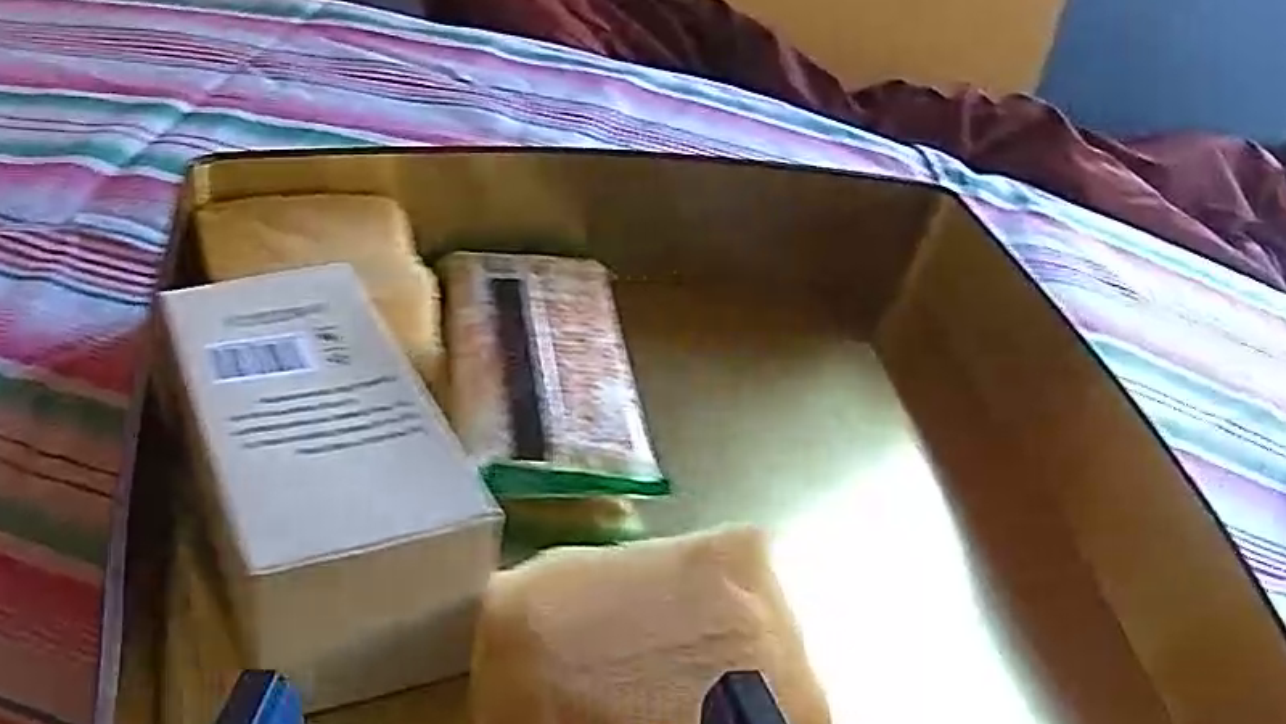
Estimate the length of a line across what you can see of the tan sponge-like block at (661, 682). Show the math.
Physical size: about 7.1 cm
Edge pixels: (471, 673), (824, 690)
Apparent size = sqrt((824 - 471)^2 + (690 - 673)^2) = 353 px
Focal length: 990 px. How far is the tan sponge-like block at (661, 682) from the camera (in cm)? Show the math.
Depth = focal length * physical size / apparent size = 990 * 7.1 / 353 = 19.9 cm
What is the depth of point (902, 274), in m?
0.357
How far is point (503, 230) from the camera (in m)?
0.328
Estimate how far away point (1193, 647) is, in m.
0.228
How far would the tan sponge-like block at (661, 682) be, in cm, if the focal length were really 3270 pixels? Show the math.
Depth = focal length * physical size / apparent size = 3270 * 7.1 / 353 = 65.8 cm
